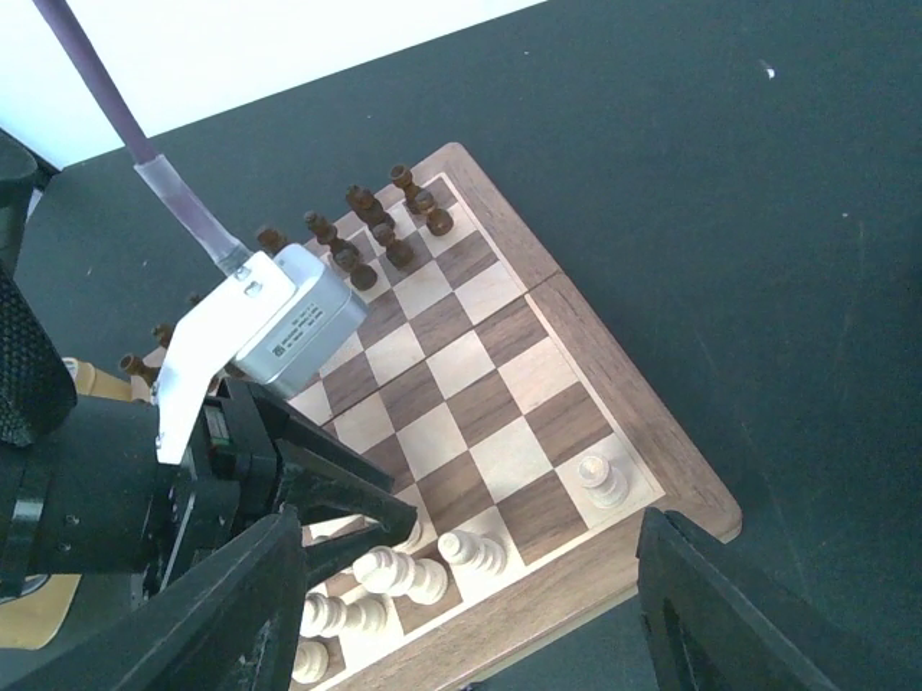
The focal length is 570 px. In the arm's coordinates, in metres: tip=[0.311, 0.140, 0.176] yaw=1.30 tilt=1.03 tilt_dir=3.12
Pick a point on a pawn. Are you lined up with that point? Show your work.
Pawn: at (440, 222)
Where the gripper would land if lowered straight down: (627, 621)
Offset right in the image ≈ -0.071 m
Offset up in the image ≈ 0.213 m
Image right, in the arm's axes = (cos(yaw), sin(yaw)) = (cos(1.30), sin(1.30)) = (0.267, 0.964)
Image up, in the arm's axes = (-sin(yaw), cos(yaw)) = (-0.964, 0.267)
Move = offset right × image right + offset up × image up = -0.071 × (0.267, 0.964) + 0.213 × (-0.964, 0.267) = (-0.224, -0.012) m
New position = tip + move = (0.311, 0.140) + (-0.224, -0.012) = (0.087, 0.128) m
Length of the move = √((-0.224)² + (-0.012)²) = 0.224 m
Lined up (within 0.02 m)? 0.224 ≥ 0.02, so no
